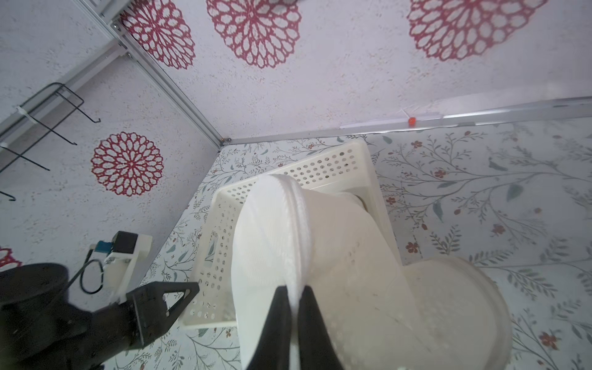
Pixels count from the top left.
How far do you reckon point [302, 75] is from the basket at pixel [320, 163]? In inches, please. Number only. 10.0
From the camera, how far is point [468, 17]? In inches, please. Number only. 12.5
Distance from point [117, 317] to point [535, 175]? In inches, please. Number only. 23.2
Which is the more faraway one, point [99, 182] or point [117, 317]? point [99, 182]
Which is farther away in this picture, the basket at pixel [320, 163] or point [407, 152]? point [407, 152]
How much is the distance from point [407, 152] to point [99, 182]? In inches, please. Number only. 29.3
